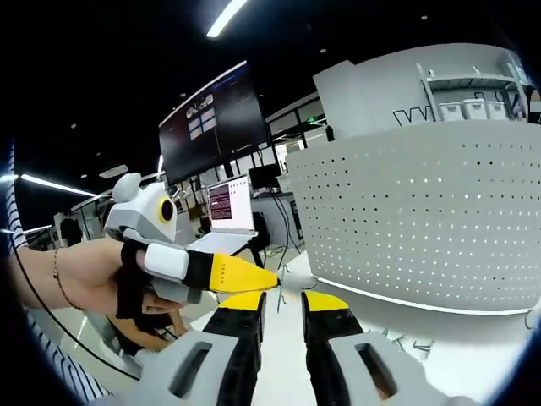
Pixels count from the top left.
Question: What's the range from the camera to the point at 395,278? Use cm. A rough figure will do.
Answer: 31 cm

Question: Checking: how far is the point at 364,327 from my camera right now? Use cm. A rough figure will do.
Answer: 29 cm

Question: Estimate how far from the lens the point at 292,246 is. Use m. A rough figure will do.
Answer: 2.72 m

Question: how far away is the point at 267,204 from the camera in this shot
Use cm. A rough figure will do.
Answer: 269 cm

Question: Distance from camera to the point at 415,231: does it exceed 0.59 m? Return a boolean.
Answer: false

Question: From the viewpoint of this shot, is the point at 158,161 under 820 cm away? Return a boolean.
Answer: true

